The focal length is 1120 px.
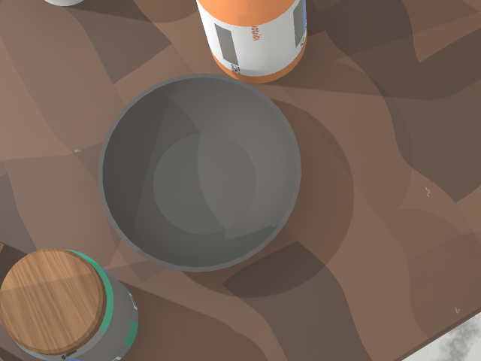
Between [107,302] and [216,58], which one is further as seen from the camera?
[216,58]

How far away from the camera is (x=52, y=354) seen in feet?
2.042

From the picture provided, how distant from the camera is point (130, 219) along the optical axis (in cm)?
72.2

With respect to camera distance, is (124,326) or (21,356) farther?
(21,356)

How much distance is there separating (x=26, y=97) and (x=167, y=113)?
0.104 metres

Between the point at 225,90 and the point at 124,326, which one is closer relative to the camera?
the point at 124,326

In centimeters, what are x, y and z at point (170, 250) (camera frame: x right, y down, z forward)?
(-4.5, 4.5, 71.8)

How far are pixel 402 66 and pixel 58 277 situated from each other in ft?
0.922

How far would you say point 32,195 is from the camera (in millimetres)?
754

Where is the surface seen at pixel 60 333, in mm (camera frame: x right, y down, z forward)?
(-99, 84, 616)

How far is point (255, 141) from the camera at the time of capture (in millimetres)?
741

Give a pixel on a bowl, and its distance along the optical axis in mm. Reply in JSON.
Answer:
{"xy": [199, 172], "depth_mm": 745}

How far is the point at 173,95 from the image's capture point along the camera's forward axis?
0.734m

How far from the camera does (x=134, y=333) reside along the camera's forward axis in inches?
28.08

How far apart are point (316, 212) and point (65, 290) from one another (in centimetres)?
19.1

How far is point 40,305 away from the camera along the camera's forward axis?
621 millimetres

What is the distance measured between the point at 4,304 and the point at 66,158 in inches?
6.30

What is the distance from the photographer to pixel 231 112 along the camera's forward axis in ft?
2.430
